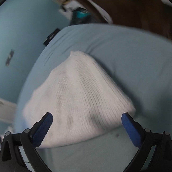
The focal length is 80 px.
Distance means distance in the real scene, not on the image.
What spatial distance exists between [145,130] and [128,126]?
23mm

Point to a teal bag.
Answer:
(81, 14)

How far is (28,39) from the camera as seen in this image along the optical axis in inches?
45.71

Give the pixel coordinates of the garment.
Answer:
(77, 100)

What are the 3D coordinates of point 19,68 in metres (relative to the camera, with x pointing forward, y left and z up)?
(1.324, 1.477, 0.408)

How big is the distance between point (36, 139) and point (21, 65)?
194.2cm

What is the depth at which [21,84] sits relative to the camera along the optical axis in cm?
151.4

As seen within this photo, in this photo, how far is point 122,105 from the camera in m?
0.12

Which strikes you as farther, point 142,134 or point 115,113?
point 115,113

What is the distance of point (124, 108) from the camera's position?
12.0 centimetres

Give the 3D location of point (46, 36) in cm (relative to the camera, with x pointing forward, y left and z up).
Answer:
(135.1, 83.7, 107.6)

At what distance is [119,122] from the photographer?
0.402ft

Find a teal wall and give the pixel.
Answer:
(7, 39)

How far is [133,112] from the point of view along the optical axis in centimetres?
11.8

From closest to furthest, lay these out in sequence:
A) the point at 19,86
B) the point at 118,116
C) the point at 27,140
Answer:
1. the point at 27,140
2. the point at 118,116
3. the point at 19,86

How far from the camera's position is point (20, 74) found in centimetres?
139.9

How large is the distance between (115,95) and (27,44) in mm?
1882

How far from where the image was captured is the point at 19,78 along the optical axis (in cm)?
142.5

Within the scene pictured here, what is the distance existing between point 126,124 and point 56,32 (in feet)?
6.04

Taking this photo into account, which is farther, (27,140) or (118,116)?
(118,116)
